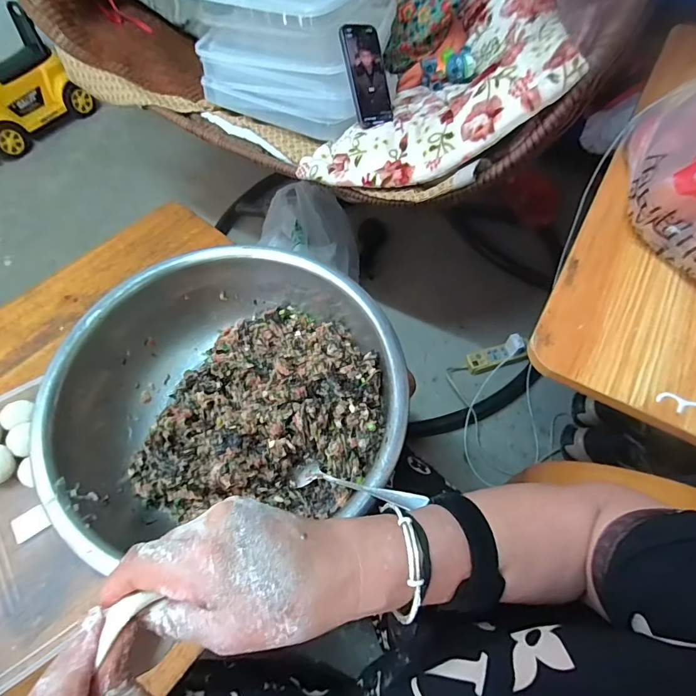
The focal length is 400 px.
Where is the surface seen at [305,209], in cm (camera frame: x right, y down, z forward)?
(-13.3, -43.1, 125.4)

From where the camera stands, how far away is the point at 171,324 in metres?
0.557

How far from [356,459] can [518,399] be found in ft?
2.635

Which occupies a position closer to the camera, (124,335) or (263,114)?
(124,335)

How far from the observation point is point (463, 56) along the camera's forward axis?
2.579 feet

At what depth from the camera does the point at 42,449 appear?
1.308 feet

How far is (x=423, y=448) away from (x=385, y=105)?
0.766 m

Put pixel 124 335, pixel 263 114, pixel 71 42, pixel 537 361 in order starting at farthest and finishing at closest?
pixel 71 42
pixel 263 114
pixel 124 335
pixel 537 361

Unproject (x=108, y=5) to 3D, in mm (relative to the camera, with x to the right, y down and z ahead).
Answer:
(-583, -833, 983)

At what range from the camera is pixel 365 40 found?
71.6 cm

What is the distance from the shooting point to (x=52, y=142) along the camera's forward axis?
1723 millimetres

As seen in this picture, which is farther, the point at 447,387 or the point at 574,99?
the point at 447,387

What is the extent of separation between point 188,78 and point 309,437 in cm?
92.7

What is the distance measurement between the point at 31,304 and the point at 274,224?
753mm

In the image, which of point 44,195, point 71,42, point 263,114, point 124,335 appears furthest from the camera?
point 44,195

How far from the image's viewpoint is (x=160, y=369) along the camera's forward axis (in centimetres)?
56.0

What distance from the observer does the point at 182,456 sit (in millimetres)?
451

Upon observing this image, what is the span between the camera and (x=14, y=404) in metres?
0.518

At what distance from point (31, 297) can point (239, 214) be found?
93.0 cm

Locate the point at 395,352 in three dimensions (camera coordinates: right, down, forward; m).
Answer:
(0.055, 0.005, 0.462)

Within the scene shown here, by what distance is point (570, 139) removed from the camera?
1.419 m

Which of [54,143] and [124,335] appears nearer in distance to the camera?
[124,335]

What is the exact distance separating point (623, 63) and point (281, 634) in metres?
1.791
